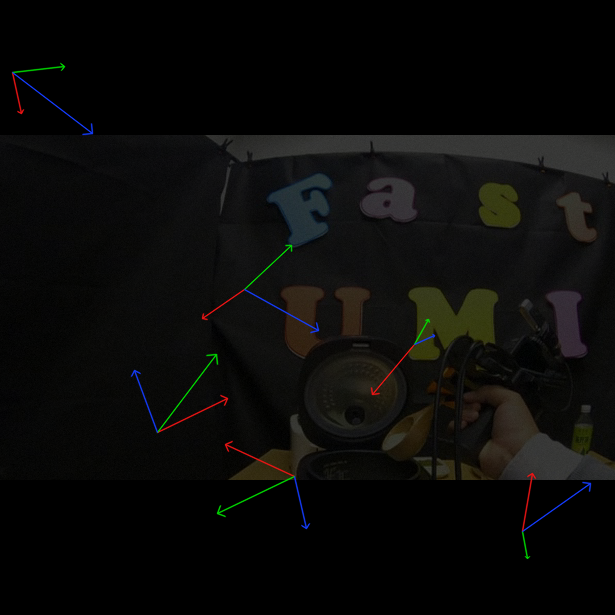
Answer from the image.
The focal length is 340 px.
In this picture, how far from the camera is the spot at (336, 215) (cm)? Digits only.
125.0
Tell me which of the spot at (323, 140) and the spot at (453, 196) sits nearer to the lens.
spot at (453, 196)
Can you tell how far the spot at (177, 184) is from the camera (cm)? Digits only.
109.3
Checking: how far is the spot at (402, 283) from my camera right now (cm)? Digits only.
114.6
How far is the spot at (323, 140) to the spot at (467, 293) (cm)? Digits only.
102.5
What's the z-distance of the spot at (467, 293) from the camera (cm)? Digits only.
109.2
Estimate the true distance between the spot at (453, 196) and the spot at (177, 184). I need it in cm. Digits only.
106.6
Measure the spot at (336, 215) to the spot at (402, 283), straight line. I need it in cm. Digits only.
40.3
